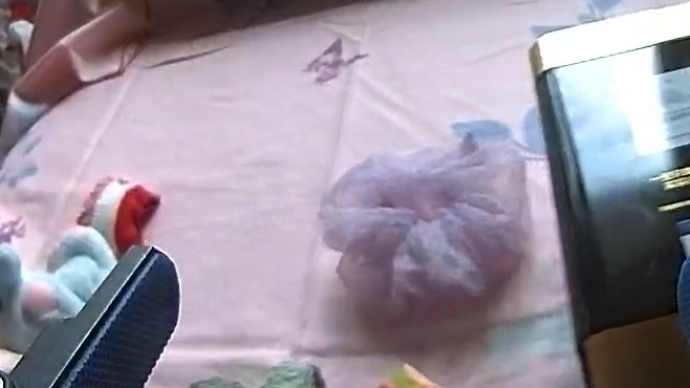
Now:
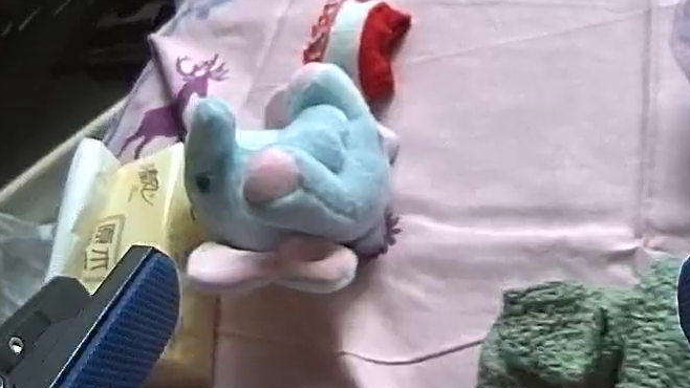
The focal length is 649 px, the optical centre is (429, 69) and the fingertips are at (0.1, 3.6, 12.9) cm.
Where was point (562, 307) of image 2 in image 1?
out of view
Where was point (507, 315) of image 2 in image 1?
out of view
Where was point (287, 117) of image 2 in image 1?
[57, 264]
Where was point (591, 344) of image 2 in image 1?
out of view
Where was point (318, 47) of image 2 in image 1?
[87, 215]
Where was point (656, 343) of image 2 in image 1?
out of view
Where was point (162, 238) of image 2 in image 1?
out of view
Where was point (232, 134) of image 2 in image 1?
[18, 271]
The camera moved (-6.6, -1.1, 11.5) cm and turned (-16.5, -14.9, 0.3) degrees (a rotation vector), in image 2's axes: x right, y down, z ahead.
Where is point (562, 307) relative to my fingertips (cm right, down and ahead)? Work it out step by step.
Match in image 1: out of view, so can't triangulate
Depth ≈ 20.8 cm
Right of the camera ≈ 4.5 cm
Down from the camera ≈ 8.1 cm
From the fingertips = (right, down, depth) - fingertips = (4.5, 8.1, 20.8) - (0.1, 3.6, 12.9) = (4.4, 4.5, 7.9) cm
Between the fingers? no
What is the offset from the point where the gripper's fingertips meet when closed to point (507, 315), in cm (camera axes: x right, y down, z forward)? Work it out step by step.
Match in image 1: out of view, so can't triangulate
Depth ≈ 21.7 cm
Right of the camera ≈ 2.7 cm
Down from the camera ≈ 8.7 cm
From the fingertips = (right, down, depth) - fingertips = (2.7, 8.7, 21.7) - (0.1, 3.6, 12.9) = (2.6, 5.1, 8.8) cm
Between the fingers? no
